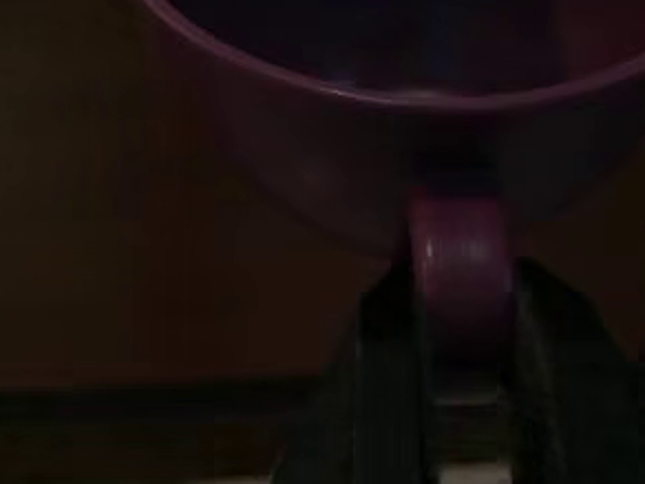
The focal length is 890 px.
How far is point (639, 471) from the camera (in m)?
0.074
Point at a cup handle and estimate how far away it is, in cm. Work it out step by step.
Pixel: (460, 253)
Endpoints: (457, 195), (469, 380)
Span in the image = √((469 - 457)² + (380 - 195)²) = 185 px
Actual span ≈ 2.0 cm
Depth = focal length · actual span / span in the image = 890 · 2.0 / 185 = 9.6 cm
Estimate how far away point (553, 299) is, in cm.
9.6
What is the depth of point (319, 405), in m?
0.085
